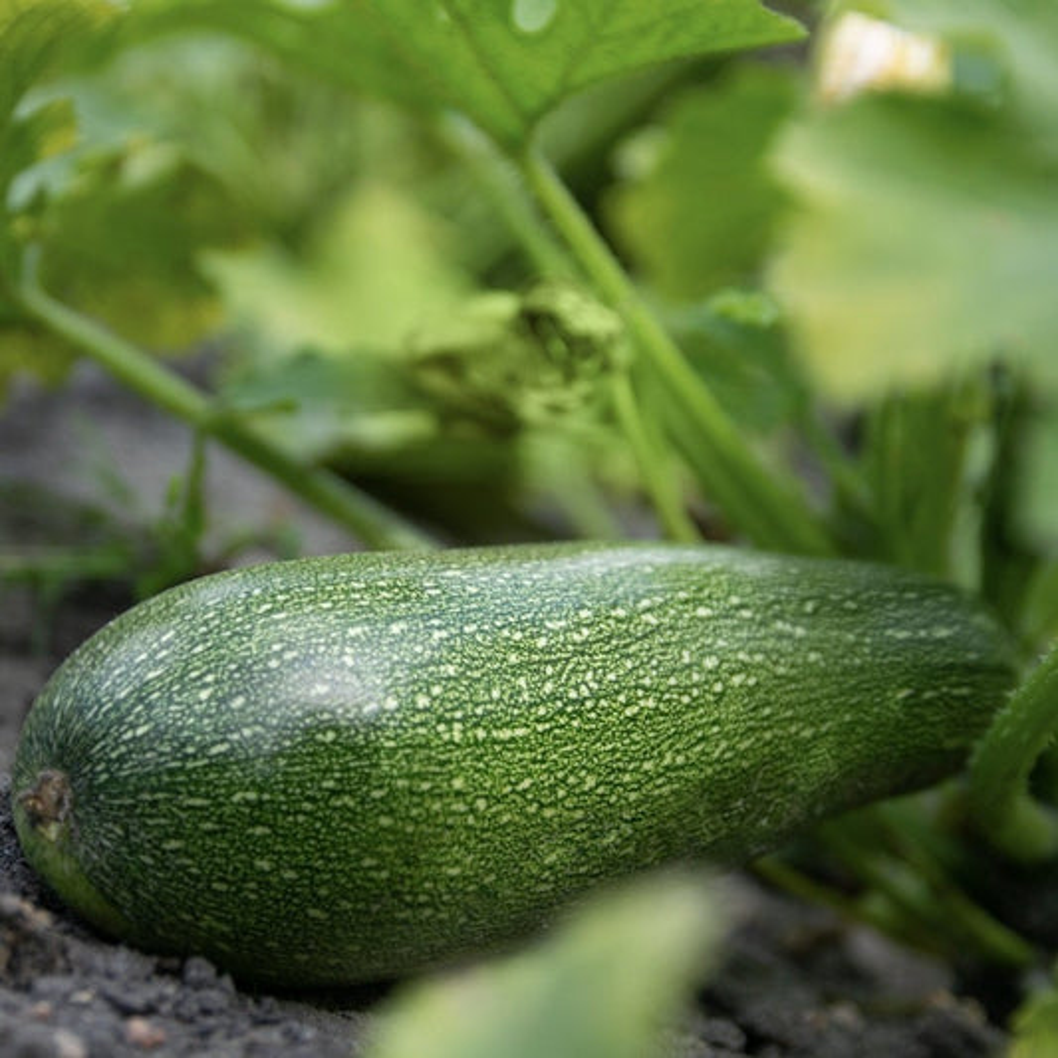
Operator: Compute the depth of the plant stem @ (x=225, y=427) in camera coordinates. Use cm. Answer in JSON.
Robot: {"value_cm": 60.1}
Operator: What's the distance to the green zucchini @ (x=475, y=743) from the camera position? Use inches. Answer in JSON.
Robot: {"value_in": 18.4}
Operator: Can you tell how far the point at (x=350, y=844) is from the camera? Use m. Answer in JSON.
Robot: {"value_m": 0.460}
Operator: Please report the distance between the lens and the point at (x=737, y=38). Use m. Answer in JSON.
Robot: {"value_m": 0.508}
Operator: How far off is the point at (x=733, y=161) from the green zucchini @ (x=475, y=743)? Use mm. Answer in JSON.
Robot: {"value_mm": 264}
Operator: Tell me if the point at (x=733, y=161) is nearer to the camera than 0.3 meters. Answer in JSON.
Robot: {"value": false}
